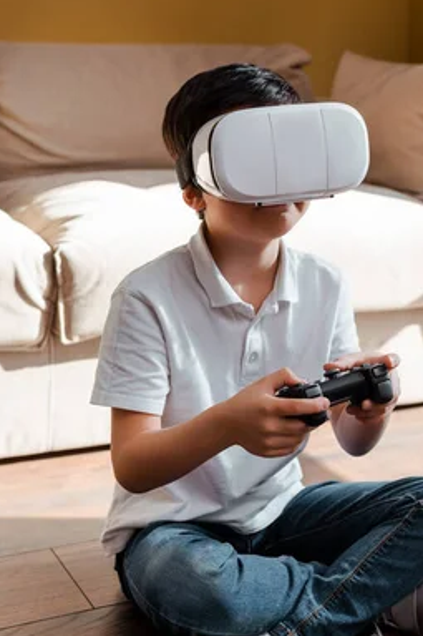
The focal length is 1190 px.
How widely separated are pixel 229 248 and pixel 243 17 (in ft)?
6.87

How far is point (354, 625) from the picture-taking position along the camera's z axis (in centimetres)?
149

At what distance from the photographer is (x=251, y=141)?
1149mm

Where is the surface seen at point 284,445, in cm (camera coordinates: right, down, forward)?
(8, 14, 127)

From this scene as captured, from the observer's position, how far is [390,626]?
158 centimetres

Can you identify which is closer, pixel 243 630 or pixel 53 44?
pixel 243 630

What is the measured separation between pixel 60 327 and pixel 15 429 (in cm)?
21

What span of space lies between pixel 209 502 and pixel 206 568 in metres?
0.13

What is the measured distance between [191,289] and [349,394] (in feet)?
0.89

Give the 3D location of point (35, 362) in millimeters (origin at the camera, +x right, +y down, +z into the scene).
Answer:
(-319, 81, 2178)

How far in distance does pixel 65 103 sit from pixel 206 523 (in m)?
1.49

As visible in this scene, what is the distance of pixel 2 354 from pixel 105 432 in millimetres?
263

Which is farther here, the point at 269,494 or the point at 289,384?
the point at 269,494

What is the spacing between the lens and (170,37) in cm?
336

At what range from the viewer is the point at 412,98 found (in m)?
2.70

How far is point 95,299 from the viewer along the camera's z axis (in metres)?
2.14

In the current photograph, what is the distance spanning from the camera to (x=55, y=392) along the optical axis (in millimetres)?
2210

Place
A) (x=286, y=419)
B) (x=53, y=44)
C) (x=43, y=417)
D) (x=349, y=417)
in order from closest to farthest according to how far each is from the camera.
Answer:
1. (x=286, y=419)
2. (x=349, y=417)
3. (x=43, y=417)
4. (x=53, y=44)

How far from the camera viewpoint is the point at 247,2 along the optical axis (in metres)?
3.43

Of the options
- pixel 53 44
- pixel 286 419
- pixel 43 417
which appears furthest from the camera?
pixel 53 44

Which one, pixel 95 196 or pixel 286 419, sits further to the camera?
pixel 95 196

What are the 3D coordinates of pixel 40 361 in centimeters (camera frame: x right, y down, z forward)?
(-31, 8, 218)

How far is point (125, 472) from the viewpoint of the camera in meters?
1.41
